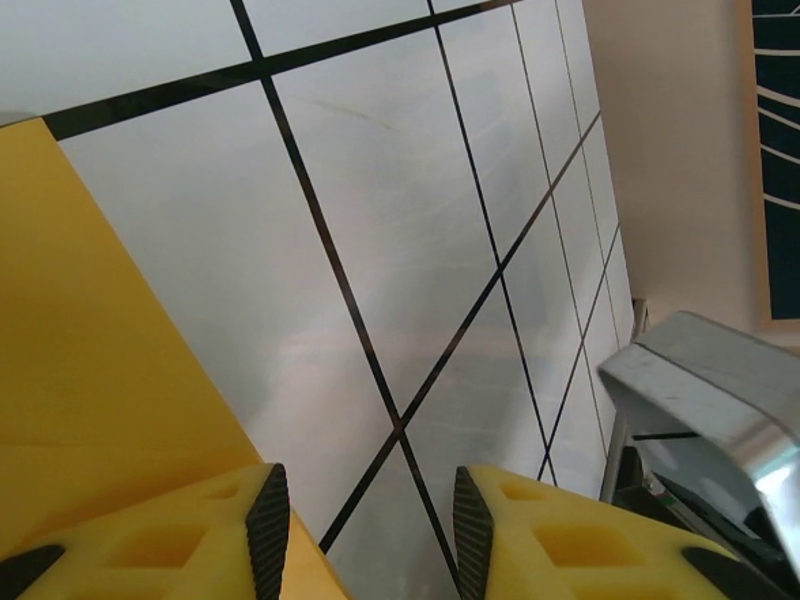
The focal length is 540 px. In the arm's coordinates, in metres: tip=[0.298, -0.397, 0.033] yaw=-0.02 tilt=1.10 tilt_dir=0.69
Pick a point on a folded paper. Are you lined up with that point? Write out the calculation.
Folded paper: pixel (40, 346)
Going straight down, the gripper lands at: (261, 473)
Error right in the picture ~ -0.045 m
Error up in the picture ~ 0.024 m
Picture right, in the arm's axes = (cos(yaw), sin(yaw)) = (cos(-0.02), sin(-0.02)) = (1.000, -0.020)
Picture up, in the arm's axes = (-sin(yaw), cos(yaw)) = (0.020, 1.000)
Move = error right * picture right + error up * picture up = -0.045 * (1.000, -0.020) + 0.024 * (0.020, 1.000) = (-0.045, 0.025) m
Goal = tip + move = (0.298, -0.397) + (-0.045, 0.025) = (0.253, -0.372) m
Distance to move = sqrt((-0.045)**2 + 0.025**2) = 0.051 m
Lined up (within 0.02 m)? 0.051 >= 0.02, so no
